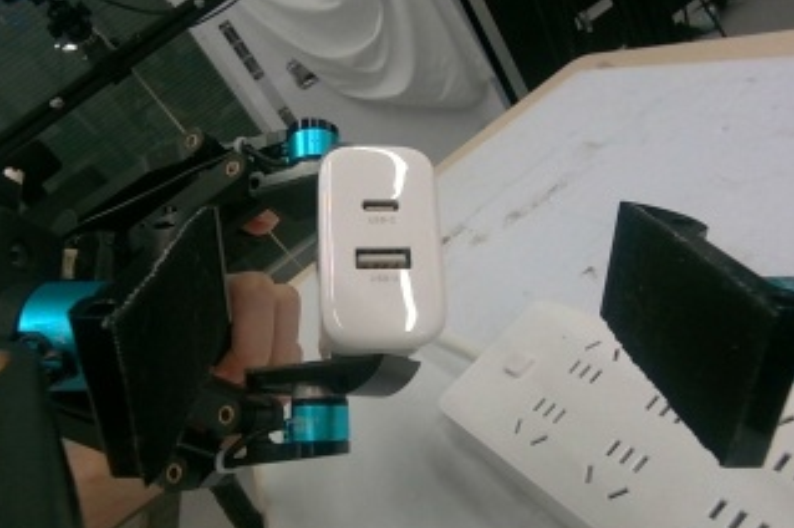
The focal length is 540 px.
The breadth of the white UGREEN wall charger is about three centimetres.
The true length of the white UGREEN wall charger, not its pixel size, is five centimetres.
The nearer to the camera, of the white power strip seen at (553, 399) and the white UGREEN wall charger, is the white UGREEN wall charger.
